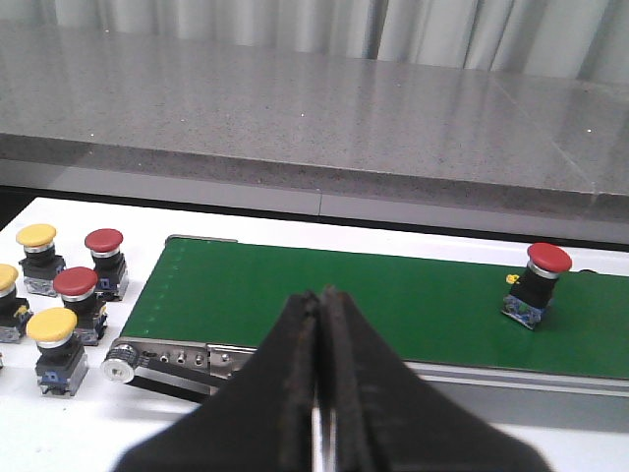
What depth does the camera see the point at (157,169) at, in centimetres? 67.5 centimetres.
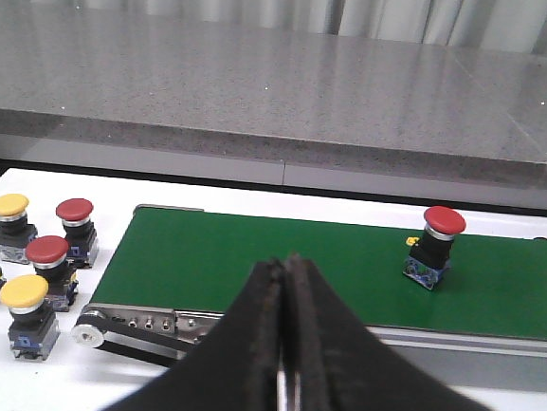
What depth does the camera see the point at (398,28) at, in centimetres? 116.3 centimetres.
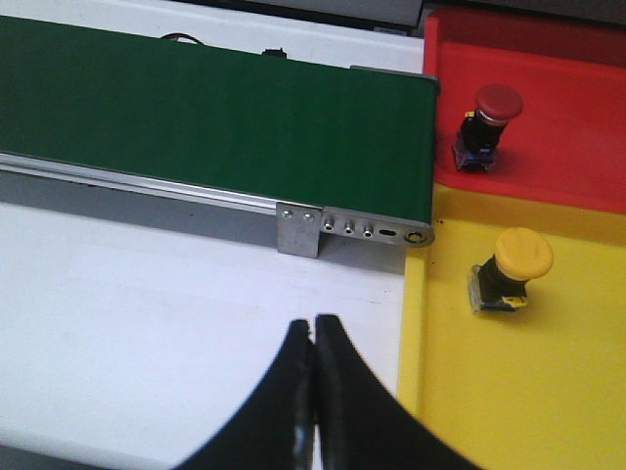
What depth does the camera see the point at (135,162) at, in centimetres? 35.5 centimetres.
